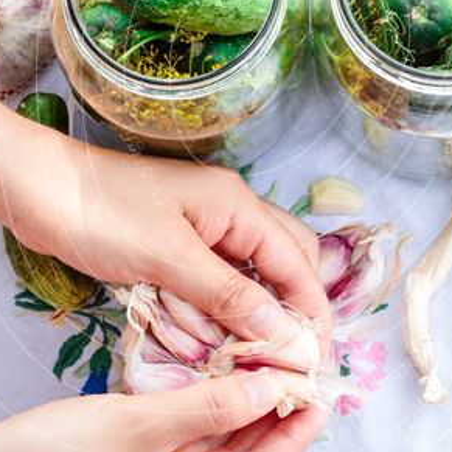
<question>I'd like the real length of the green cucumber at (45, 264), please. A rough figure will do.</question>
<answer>about 0.10 metres</answer>
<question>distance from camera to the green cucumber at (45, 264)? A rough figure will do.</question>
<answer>about 0.86 metres</answer>
